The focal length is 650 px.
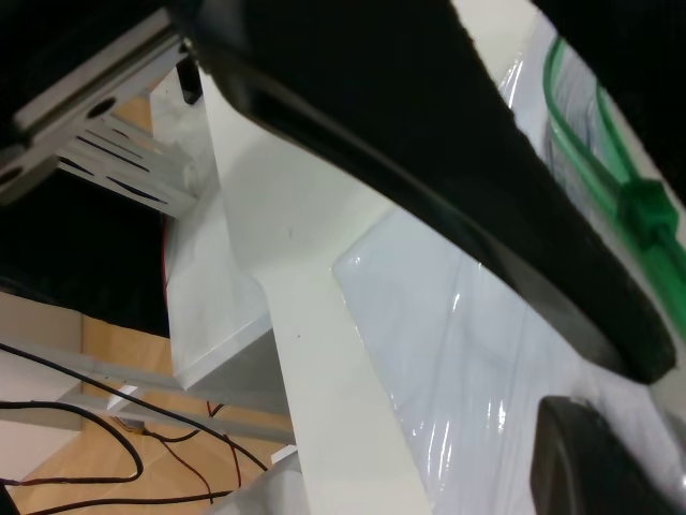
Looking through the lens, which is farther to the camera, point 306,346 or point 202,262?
point 202,262

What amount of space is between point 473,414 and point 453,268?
0.07 m

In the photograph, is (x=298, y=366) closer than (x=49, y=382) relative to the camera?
Yes

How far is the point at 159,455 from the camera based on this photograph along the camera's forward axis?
2069mm

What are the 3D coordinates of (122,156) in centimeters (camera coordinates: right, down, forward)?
(-36.2, -18.0, 110.7)

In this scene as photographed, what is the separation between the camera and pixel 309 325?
1.270ft

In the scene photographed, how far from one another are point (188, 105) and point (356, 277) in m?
1.05

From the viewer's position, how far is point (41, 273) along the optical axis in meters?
1.04

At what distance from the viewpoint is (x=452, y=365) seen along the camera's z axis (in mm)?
299

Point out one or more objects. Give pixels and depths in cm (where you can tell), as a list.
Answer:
- bag (461,355): 29.7 cm
- green zipper (647,215)

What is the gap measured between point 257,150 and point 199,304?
24.98 inches

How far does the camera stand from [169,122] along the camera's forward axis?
4.438 ft

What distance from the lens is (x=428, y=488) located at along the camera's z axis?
0.29 m

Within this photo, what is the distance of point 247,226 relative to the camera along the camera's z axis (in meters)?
0.48

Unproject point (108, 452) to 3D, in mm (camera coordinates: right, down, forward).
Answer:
(-851, 706, 2450)

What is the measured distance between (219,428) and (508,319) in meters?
0.99

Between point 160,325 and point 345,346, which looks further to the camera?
point 160,325

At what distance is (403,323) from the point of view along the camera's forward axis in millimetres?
329
